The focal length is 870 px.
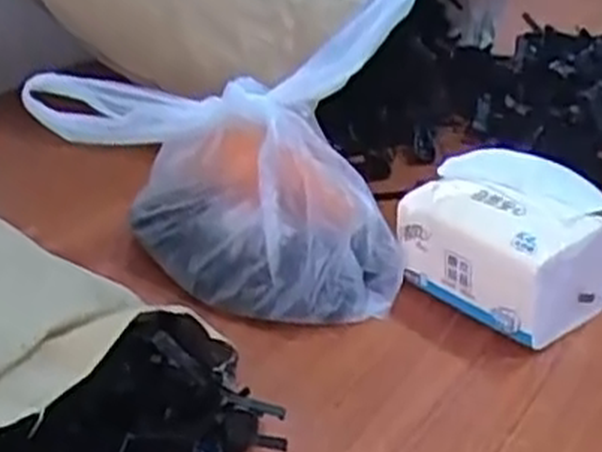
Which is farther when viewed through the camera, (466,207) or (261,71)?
(261,71)

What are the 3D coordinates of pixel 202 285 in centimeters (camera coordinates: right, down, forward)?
(-7.2, 4.3, 64.4)

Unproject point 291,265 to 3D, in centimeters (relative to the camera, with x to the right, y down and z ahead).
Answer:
(-0.7, 2.8, 61.7)

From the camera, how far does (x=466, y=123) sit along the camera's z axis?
86.3 centimetres

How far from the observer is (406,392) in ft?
1.80

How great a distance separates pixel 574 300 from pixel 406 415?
0.466ft

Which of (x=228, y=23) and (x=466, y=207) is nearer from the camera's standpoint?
(x=466, y=207)

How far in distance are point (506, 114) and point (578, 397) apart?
0.38 meters

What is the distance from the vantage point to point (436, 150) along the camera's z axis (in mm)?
820

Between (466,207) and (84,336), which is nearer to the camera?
(84,336)

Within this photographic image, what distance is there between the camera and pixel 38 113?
0.64 meters

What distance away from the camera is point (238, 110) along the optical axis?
62.9 cm

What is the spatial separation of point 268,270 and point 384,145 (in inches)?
10.22

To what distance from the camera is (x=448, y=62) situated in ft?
2.99

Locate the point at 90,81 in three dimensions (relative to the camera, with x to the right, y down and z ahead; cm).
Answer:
(-15.1, -10.4, 64.0)

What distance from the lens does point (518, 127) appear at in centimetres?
82.9

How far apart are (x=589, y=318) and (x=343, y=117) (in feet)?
1.09

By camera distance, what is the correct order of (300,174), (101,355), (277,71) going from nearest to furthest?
(101,355) < (300,174) < (277,71)

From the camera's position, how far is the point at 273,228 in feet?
2.04

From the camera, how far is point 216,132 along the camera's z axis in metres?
0.67

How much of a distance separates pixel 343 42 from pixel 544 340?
0.813ft

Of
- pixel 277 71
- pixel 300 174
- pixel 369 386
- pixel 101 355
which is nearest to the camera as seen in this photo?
pixel 101 355
